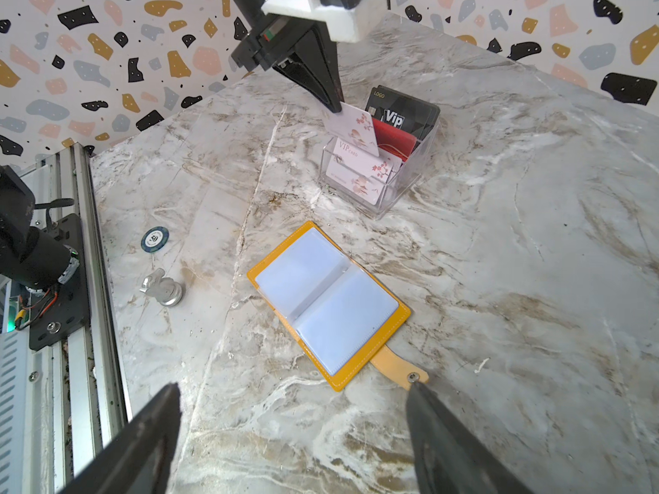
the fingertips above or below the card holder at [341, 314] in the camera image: Below
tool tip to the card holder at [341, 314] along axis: 0.167 m
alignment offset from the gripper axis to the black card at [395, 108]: Right: 0.134 m and up: 0.055 m
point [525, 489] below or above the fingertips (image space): Below
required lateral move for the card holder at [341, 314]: Right
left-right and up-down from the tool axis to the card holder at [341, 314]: Right: 0.051 m and down: 0.115 m
